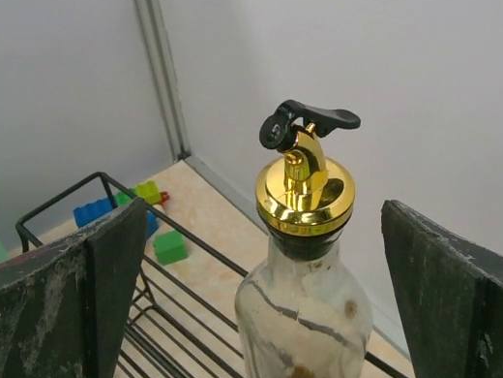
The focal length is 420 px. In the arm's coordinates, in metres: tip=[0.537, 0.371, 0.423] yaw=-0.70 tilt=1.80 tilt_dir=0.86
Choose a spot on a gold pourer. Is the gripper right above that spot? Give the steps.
Gold pourer: pixel (304, 186)
Spot straight below the gripper: (263, 208)
Error right in the image ~ 0.013 m
Error up in the image ~ -0.006 m (measured in the arm's xy plane; from this camera angle, the point appears above the landing spot)
Image right, in the arm's axes = (cos(yaw), sin(yaw)) = (cos(-0.70), sin(-0.70)) = (0.765, -0.644)
Image up, in the arm's axes = (-sin(yaw), cos(yaw)) = (0.644, 0.765)
Move = error right * image right + error up * image up = 0.013 * (0.765, -0.644) + (-0.006) * (0.644, 0.765) = (0.006, -0.013) m
Goal = tip + move = (0.537, 0.371) + (0.006, -0.013) = (0.543, 0.358) m
Distance to move = sqrt(0.006**2 + (-0.013)**2) = 0.014 m
Lined up (within 0.02 m)? 0.014 < 0.02, so yes
